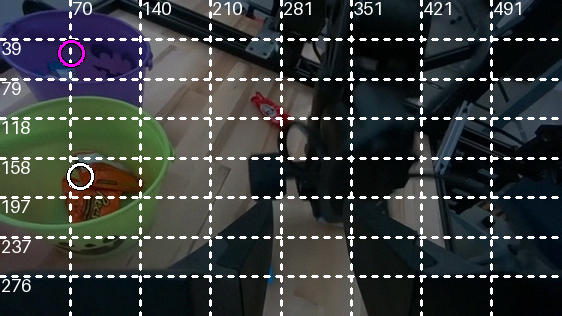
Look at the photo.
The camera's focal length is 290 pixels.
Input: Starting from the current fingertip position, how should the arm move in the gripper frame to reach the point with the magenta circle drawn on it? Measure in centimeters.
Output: 30.5 to the left; 6.3 up; 32.0 forward
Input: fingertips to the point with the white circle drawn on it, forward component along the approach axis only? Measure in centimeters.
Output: 19.4
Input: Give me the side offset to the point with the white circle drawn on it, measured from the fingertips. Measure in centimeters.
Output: 23.9 to the left
